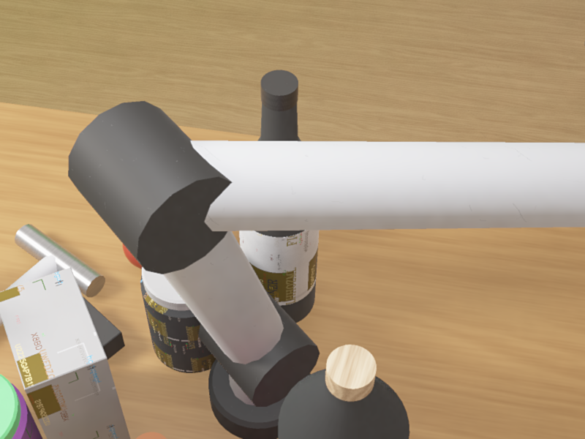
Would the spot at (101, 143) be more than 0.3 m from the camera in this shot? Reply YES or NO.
YES
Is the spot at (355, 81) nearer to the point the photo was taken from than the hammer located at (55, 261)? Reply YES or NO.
NO
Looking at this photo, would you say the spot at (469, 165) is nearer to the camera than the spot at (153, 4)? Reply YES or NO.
YES
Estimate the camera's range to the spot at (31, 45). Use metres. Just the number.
2.506
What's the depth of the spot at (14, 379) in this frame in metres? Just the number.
0.874
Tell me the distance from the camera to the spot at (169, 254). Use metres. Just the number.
0.538
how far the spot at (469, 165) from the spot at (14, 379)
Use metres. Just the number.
0.531
